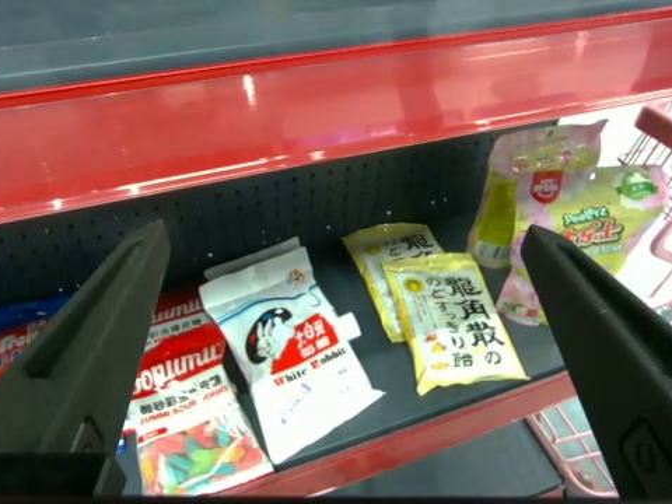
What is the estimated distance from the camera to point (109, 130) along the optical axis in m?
0.149

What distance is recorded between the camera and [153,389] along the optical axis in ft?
1.555

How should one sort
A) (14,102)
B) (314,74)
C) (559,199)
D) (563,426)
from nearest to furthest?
1. (14,102)
2. (314,74)
3. (559,199)
4. (563,426)

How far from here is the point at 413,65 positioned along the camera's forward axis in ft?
0.574

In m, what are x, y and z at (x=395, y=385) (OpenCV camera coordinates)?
(0.068, 0.155, 0.532)

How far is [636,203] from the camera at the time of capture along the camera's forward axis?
0.523 meters

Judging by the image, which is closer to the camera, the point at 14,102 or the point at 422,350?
the point at 14,102

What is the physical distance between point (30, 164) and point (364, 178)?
52.3 centimetres

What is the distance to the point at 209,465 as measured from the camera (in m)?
0.448

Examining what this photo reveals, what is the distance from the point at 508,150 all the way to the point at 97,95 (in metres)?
0.494

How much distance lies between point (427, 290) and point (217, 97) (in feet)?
1.577

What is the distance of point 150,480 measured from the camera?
434mm

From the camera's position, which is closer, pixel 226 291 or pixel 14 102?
pixel 14 102

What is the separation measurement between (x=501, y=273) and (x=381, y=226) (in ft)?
0.600

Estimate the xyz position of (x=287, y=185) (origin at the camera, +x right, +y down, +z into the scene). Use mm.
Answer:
(-64, -87, 603)

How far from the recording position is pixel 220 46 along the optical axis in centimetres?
16.2

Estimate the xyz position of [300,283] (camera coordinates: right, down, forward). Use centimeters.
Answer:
(-4.5, 4.0, 56.8)

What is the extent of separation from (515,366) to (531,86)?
430 millimetres

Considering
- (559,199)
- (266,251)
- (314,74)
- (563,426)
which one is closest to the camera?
(314,74)

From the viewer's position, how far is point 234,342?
51.0 cm

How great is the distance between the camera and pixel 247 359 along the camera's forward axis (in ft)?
1.645

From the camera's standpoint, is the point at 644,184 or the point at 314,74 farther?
the point at 644,184

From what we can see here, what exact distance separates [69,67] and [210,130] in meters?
0.051
